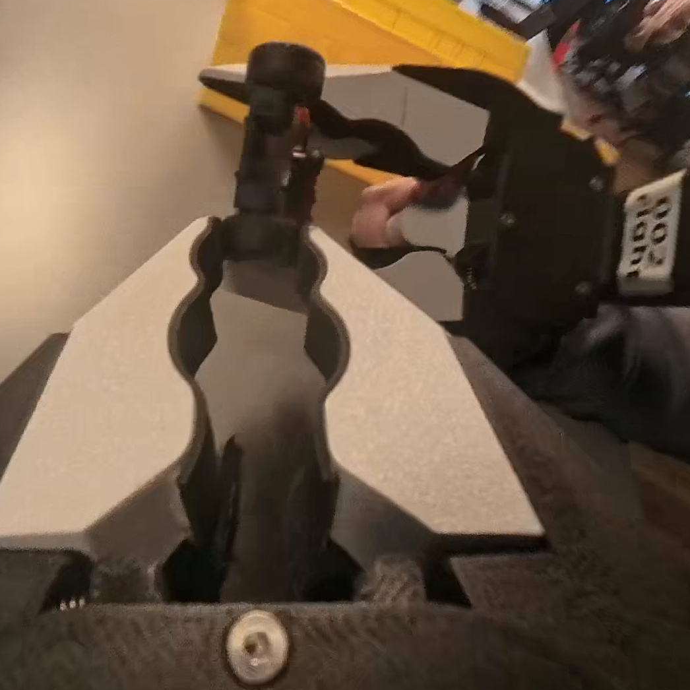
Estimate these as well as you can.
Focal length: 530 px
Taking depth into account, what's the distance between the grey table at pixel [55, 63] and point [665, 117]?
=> 5011 mm
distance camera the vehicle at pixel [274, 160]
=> 130 mm
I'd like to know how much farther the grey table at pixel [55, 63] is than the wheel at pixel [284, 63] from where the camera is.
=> 166 mm
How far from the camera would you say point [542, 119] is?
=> 201 mm
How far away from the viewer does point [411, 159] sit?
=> 191 mm
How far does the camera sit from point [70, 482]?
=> 67 mm
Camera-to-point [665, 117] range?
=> 4293 mm
